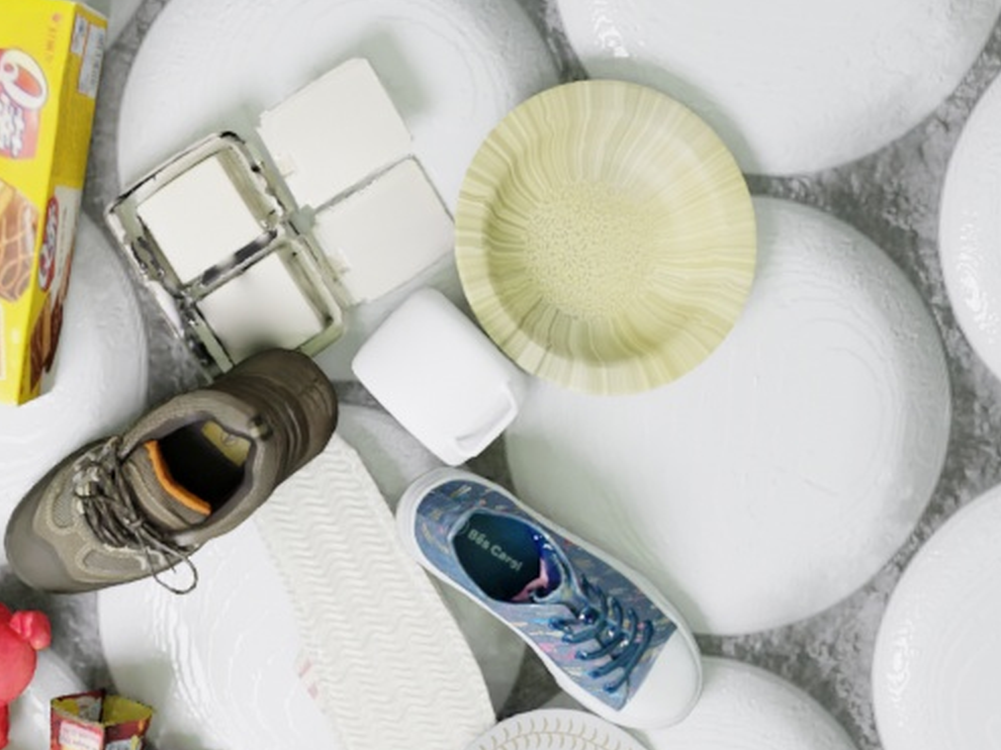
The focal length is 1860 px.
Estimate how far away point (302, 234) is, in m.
1.086
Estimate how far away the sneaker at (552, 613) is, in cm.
112.7
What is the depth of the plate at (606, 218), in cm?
110.7
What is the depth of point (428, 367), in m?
1.067
